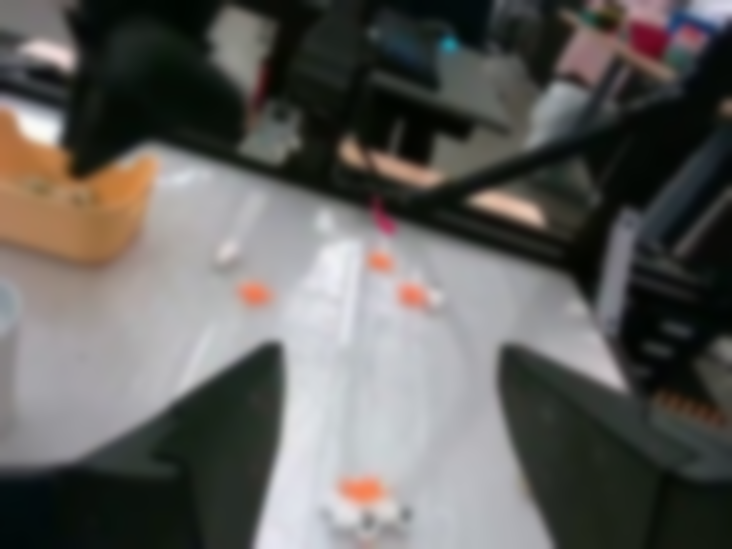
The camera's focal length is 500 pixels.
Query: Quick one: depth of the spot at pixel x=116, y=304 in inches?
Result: about 13.9in
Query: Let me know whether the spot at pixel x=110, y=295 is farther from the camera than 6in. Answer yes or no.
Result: yes
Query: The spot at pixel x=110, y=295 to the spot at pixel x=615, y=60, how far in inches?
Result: about 125.8in
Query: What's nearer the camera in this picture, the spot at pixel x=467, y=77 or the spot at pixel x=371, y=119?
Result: the spot at pixel x=371, y=119
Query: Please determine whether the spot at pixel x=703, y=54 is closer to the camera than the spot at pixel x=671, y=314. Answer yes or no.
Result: yes
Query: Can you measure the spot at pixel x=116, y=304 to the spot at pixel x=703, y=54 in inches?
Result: about 22.9in
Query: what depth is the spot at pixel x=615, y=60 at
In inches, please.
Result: about 111.7in
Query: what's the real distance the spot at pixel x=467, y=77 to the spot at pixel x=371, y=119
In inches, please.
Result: about 11.9in
